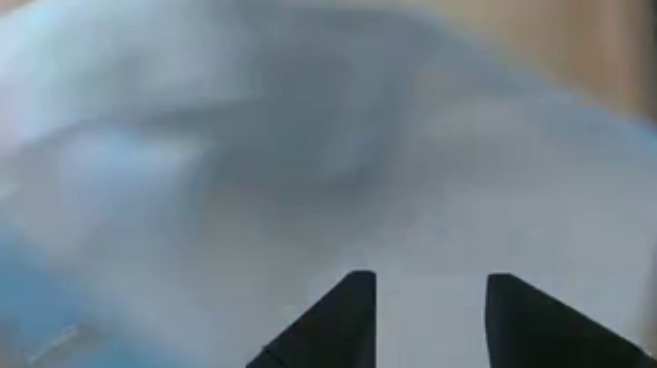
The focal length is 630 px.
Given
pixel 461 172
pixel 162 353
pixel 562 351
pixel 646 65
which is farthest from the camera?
pixel 646 65

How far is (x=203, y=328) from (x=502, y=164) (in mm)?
159

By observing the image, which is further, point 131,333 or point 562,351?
point 131,333

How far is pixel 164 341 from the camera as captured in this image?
0.797 ft

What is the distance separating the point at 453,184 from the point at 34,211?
0.598 ft

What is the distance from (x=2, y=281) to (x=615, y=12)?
1.323ft

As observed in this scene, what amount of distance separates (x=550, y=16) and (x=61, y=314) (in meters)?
0.345

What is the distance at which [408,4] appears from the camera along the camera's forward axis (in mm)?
405

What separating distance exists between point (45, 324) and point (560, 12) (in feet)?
1.183

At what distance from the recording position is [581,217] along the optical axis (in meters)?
0.287

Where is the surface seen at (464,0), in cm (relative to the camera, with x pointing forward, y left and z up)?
(41.9, -9.2, 12.2)

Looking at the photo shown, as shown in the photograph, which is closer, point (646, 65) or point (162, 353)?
point (162, 353)

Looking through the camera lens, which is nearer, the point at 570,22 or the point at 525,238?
the point at 525,238

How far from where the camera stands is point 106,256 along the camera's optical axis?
0.257 metres

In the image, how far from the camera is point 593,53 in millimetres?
396

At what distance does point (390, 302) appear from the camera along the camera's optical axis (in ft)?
0.863

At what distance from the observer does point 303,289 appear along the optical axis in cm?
26.2

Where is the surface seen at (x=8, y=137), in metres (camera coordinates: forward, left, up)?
(0.282, 0.137, 0.020)

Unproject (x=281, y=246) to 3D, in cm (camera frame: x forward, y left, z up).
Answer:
(26.9, 1.9, -2.6)

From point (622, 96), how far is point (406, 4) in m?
0.146

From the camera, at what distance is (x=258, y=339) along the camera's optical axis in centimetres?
24.8

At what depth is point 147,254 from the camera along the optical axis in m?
0.259

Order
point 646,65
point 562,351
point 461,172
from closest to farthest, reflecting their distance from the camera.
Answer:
point 562,351 < point 461,172 < point 646,65
